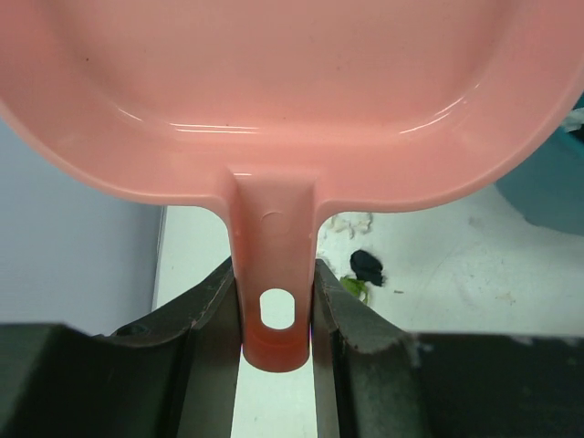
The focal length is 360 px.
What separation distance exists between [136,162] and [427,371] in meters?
0.098

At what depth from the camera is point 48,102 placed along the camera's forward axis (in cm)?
9.6

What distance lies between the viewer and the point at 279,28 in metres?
0.100

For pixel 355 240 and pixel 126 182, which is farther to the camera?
pixel 355 240

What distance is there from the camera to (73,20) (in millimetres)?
98

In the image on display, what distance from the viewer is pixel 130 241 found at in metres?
0.613

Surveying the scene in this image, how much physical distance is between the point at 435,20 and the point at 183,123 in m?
0.080

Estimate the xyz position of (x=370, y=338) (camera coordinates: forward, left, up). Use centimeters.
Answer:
(7.0, -1.6, -2.3)

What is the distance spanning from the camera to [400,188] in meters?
0.099

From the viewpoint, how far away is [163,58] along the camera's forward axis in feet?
0.346

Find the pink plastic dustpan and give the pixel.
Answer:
(275,91)

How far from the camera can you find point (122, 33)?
4.00 inches

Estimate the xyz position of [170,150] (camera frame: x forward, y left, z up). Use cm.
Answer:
(11.2, 3.7, 2.3)

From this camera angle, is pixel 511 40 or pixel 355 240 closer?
pixel 511 40

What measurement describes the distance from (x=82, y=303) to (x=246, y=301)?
50.9 centimetres

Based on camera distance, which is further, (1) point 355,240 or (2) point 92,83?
(1) point 355,240

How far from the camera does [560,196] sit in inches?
10.77

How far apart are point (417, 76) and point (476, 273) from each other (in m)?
0.397
